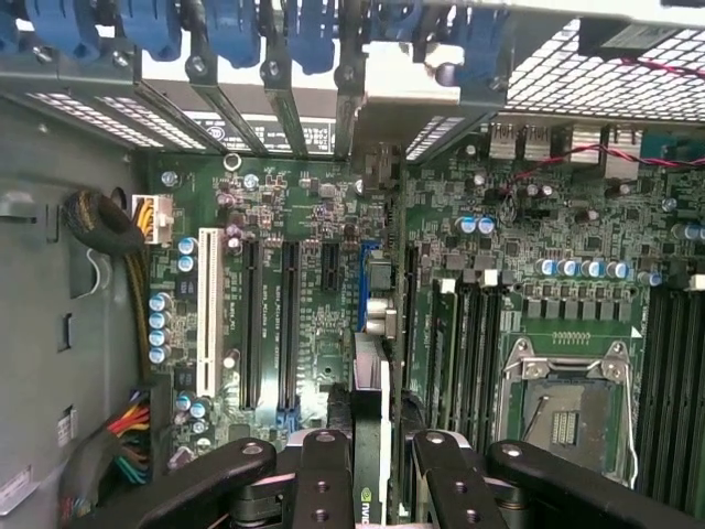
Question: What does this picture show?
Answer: A robot gripper is holding a graphics card over a green motherboard inside an open computer case.

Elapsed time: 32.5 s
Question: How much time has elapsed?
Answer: 32.5 s

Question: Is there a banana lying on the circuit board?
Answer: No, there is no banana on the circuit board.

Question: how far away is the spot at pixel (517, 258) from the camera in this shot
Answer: 23.7cm

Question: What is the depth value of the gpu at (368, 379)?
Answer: 13.4cm

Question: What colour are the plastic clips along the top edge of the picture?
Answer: Blue

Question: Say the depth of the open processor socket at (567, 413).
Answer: 24.4cm

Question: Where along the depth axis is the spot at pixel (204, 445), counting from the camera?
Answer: 23.6cm

